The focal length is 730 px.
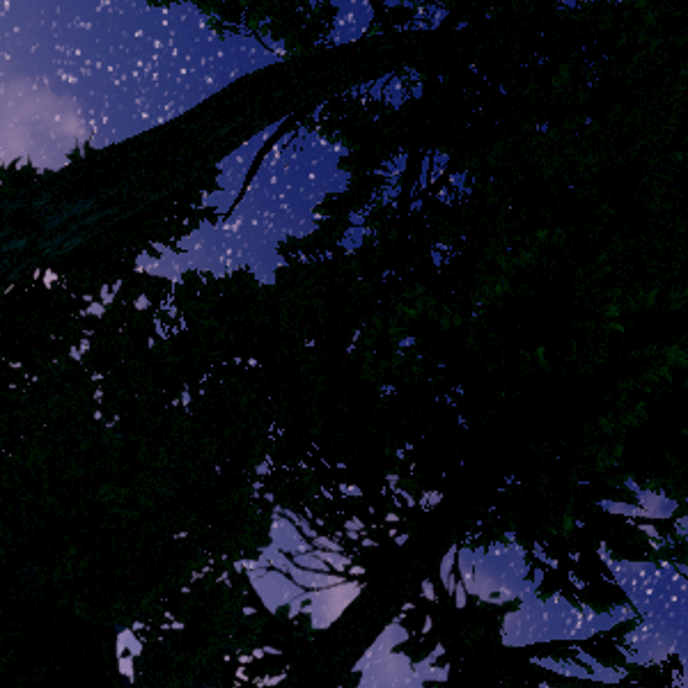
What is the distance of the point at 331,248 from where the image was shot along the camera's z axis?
81.6 ft

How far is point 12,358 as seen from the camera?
713 inches

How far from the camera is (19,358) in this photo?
1827 centimetres

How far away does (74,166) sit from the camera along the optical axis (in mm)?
13120

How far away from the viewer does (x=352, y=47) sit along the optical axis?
1884 centimetres

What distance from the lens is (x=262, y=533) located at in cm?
2059

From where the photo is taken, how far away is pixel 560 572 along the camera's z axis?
31.2 meters

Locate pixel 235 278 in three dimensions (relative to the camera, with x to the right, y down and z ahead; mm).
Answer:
(-3185, -1909, 22530)

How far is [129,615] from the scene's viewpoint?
15.7m

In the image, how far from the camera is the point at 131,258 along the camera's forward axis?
2010 cm
